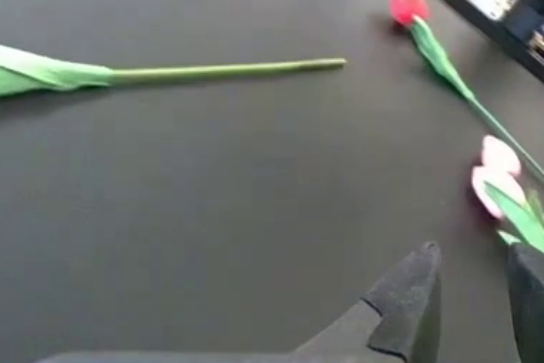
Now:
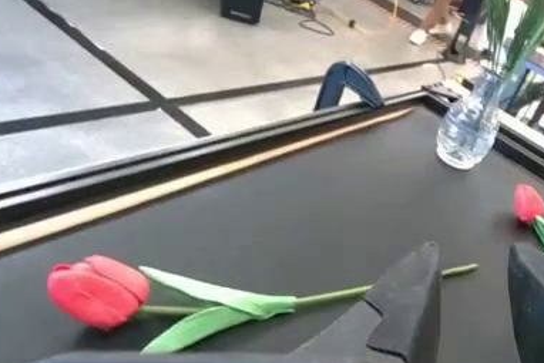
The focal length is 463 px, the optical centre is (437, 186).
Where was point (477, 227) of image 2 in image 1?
[349, 22]
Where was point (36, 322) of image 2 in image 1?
out of view
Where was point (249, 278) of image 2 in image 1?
[38, 41]
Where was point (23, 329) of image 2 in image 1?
out of view
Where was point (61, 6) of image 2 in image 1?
out of view
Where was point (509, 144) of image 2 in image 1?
out of view
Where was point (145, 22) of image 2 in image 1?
out of view
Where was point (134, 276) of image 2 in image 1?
out of view
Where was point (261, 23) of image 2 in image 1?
out of view
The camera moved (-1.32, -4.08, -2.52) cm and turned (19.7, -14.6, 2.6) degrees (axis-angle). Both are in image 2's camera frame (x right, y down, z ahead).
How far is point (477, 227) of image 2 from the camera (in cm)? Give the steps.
In image 1: (349, 22)
Lens distortion: small
Without the rotation = (349, 22) rotated by (-19.7, 14.6, -2.6) degrees = (467, 191)
Parallax in y = 191 - 227 = -36 px
Pixels from centre = 191 - 186 = 5 px
Depth = (focal length * move down - pixels from centre * move ahead) / parallax = (463 * (-4.08) - 5 * (-2.52)) / (-36) = (-1889.04 - (-12.6)) / (-36) = -1876.44 / (-36) = 52.1 cm
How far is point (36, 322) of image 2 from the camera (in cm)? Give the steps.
In image 1: out of view, so can't triangulate
Depth by eye ~ 25.4 cm
